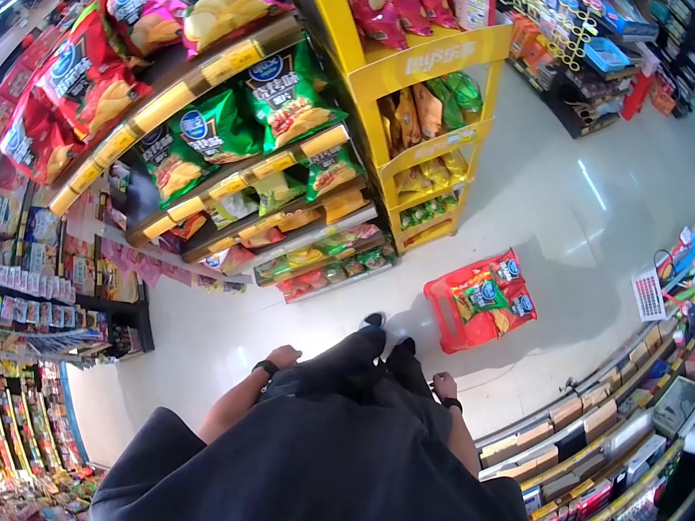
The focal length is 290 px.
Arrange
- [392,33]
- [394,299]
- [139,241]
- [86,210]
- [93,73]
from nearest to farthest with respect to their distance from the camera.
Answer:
1. [93,73]
2. [392,33]
3. [86,210]
4. [139,241]
5. [394,299]

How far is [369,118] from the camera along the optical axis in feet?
1.71

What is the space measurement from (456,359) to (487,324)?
1.979ft

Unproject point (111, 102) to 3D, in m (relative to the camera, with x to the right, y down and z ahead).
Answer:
(-0.341, -0.230, 0.277)

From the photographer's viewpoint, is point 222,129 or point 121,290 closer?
point 222,129

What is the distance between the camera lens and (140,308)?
1.76 meters

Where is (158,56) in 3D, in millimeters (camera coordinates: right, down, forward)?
(-331, -364, 347)

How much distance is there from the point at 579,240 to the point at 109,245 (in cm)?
225.7

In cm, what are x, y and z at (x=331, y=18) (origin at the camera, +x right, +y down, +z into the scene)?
(-1.4, -32.4, 29.5)

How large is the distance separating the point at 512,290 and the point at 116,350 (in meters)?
2.26

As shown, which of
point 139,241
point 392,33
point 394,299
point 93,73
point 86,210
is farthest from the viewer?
point 394,299

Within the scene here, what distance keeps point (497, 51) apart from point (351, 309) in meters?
1.41

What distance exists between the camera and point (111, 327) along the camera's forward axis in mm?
1454

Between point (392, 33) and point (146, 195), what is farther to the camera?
point (146, 195)

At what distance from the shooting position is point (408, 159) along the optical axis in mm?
697

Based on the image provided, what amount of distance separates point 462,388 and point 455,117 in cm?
129.4

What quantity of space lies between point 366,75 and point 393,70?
0.05 meters

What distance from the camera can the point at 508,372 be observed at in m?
1.44

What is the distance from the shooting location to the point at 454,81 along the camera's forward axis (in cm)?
53.4

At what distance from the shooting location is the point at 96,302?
1406 millimetres

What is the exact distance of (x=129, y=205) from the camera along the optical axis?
0.62 m

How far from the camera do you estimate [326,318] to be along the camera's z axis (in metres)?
1.70

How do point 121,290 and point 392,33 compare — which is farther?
point 121,290
